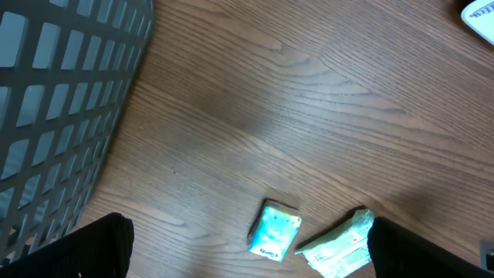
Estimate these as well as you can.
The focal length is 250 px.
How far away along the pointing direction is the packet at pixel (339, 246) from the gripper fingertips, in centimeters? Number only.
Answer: 17.4
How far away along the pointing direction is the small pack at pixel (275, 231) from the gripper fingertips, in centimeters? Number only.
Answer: 17.9
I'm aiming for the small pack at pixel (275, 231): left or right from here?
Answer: right
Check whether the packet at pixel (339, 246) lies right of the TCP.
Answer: Yes
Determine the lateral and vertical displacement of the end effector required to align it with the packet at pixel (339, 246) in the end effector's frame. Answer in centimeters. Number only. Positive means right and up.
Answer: 12.5, -21.2
